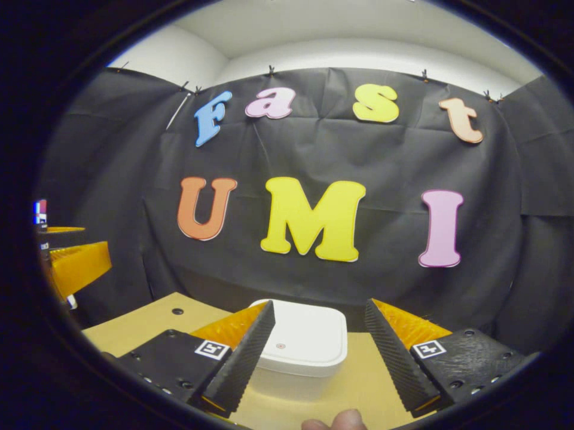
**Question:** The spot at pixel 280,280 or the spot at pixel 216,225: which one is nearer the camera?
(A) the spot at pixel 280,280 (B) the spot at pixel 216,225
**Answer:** A

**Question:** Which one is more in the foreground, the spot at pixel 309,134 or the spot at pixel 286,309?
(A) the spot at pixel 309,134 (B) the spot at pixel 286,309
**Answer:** B

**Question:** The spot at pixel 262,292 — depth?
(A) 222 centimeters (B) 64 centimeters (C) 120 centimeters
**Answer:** B

